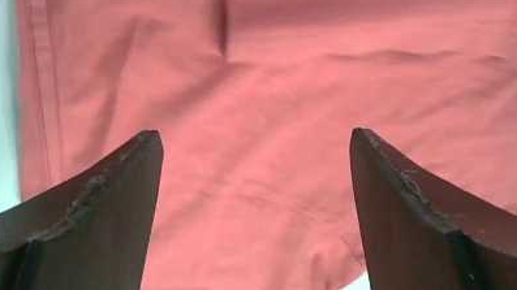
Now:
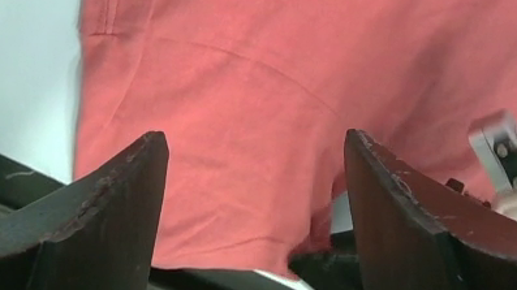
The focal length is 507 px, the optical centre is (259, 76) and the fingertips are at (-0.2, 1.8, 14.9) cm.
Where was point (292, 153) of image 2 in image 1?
[279, 268]
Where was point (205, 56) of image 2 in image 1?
[172, 199]
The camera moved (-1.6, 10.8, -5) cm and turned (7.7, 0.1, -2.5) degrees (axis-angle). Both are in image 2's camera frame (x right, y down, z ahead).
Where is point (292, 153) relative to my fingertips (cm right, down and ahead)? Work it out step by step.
Match in image 1: (279, 268)
Lens distortion: small
Without the rotation = (279, 268) rotated by (-7.7, -0.1, 2.5) degrees = (269, 351)
Parallax in y = 351 − 153 = 198 px
Pixels from centre = 351 − 76 = 275 px
Depth = (focal length × move down − pixels from centre × move ahead) ÷ parallax = (507 × 10.8 − 275 × (-5)) ÷ 198 = (5475.6 − (-1375)) ÷ 198 = 6850.6 ÷ 198 = 34.6 cm
Right of the camera = (x − centre x) × depth ÷ focal length = (292 − 259) × 34.6 ÷ 507 = 2.3 cm
Down from the camera = (y − centre y) × depth ÷ focal length = (153 − 76) × 34.6 ÷ 507 = 5.3 cm
Offset = (right, down, depth) − fingertips = (2.3, 5.3, 34.6) − (-0.2, 1.8, 14.9) = (2.5, 3.5, 19.7) cm
If I closed now, would that point be between the fingertips? no
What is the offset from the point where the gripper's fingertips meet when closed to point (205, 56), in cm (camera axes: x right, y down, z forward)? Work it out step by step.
Match in image 1: (172, 199)
Lens distortion: small
Without the rotation = (172, 199) rotated by (-7.7, -0.1, 2.5) degrees = (160, 270)
Parallax in y = 270 − 56 = 214 px
Pixels from centre = 270 − 76 = 194 px
Depth = (focal length × move down − pixels from centre × move ahead) ÷ parallax = (507 × 10.8 − 194 × (-5)) ÷ 214 = (5475.6 − (-970)) ÷ 214 = 6445.6 ÷ 214 = 30.1 cm
Right of the camera = (x − centre x) × depth ÷ focal length = (205 − 259) × 30.1 ÷ 507 = -3.2 cm
Down from the camera = (y − centre y) × depth ÷ focal length = (56 − 76) × 30.1 ÷ 507 = -1.2 cm
Offset = (right, down, depth) − fingertips = (-3.2, -1.2, 30.1) − (-0.2, 1.8, 14.9) = (-3.0, -3.0, 15.2) cm
If I closed now, would that point be between the fingertips? no
